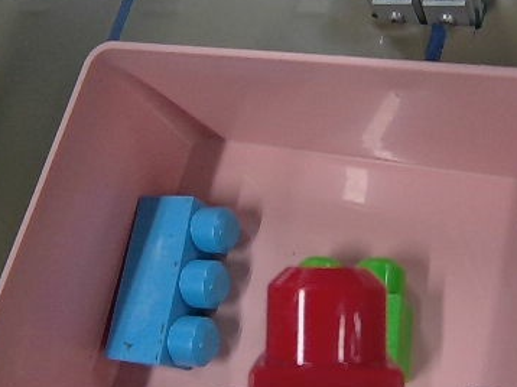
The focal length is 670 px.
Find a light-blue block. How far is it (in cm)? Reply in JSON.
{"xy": [175, 283], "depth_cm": 37.2}
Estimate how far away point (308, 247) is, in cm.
38.8
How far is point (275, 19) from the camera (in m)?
0.458
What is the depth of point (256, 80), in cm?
34.2
